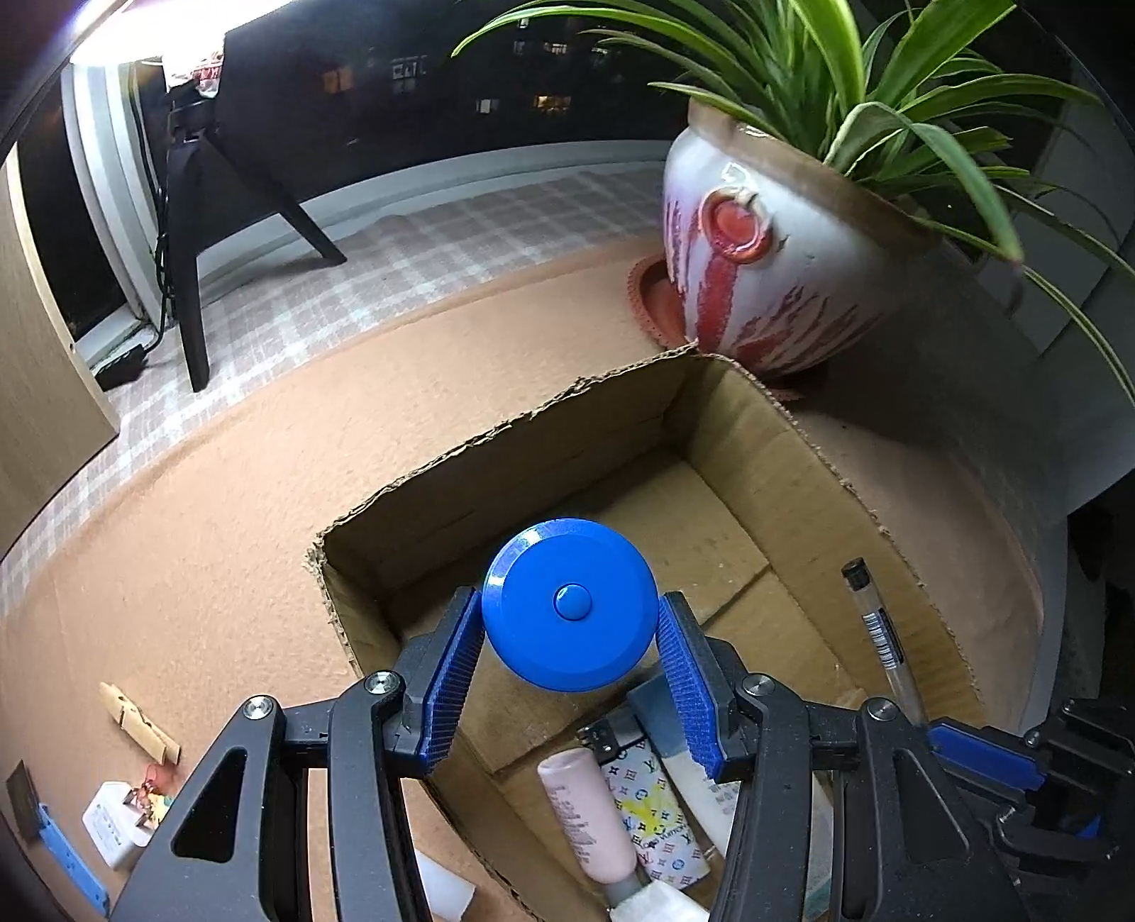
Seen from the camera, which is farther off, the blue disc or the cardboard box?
Of the blue disc and the cardboard box, the one farther from the camera is the cardboard box.
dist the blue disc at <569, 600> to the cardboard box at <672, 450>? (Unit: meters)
distance from the blue disc at <569, 600> to the cardboard box at <672, 450> is roughly 0.119 metres
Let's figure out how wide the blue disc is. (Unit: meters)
The width of the blue disc is 0.048 metres.
